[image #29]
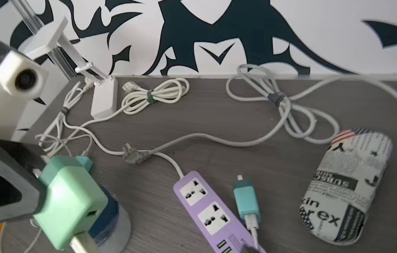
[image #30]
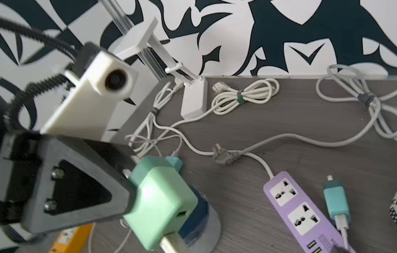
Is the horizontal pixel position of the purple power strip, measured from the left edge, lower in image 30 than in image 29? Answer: No.
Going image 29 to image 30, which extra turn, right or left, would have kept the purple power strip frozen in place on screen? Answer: Right.
